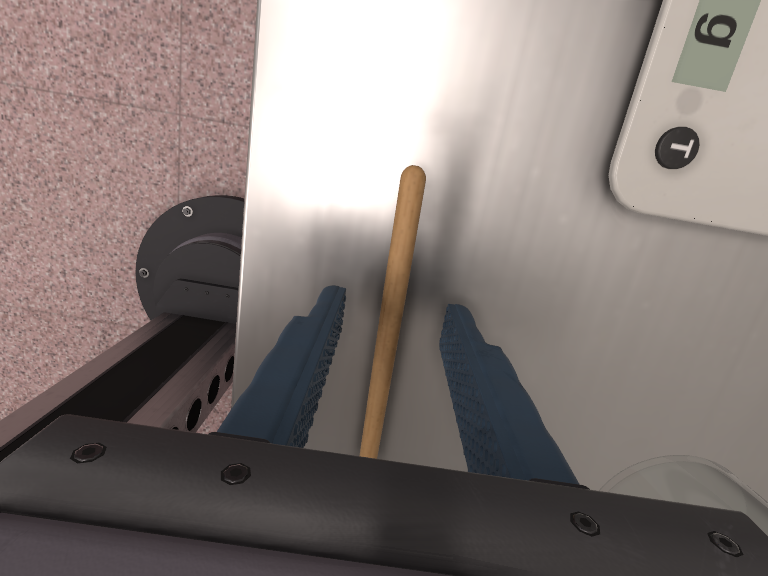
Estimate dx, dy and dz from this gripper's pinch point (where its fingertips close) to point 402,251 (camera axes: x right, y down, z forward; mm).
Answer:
(4, -33, -3)

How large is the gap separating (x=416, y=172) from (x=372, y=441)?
15.2 cm

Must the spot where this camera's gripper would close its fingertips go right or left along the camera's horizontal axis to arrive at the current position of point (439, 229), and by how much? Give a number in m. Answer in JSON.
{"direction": "right", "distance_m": 0.024}

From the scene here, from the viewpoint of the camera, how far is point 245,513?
6.0 cm

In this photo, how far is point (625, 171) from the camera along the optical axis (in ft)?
0.608

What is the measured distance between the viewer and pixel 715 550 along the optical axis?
0.220ft

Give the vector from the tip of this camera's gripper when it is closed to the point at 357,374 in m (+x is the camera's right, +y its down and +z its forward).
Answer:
(-0.020, 0.036, 0.032)

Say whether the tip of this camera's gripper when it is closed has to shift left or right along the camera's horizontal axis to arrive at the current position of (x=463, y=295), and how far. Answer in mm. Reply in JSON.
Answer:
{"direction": "right", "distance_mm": 39}

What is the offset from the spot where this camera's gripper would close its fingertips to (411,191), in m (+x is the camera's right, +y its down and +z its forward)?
(0.008, -0.061, -0.011)

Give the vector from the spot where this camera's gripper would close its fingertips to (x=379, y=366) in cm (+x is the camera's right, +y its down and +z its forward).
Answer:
(-0.7, 2.8, 1.7)

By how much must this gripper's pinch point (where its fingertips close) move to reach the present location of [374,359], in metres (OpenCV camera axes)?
(-0.010, 0.025, 0.019)

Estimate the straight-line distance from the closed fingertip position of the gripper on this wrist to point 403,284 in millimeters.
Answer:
18

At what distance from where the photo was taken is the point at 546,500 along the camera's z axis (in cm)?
7.2

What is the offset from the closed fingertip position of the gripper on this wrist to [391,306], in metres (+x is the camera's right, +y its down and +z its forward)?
(-0.001, -0.005, 0.006)

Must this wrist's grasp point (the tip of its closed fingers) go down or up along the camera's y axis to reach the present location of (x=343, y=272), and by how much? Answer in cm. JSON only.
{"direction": "up", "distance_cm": 2.3}

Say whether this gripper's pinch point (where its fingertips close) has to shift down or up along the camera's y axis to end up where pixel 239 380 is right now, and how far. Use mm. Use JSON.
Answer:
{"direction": "down", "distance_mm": 40}

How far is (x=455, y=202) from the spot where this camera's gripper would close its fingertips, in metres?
0.066

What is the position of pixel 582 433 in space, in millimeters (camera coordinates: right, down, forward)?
(120, 88, 248)
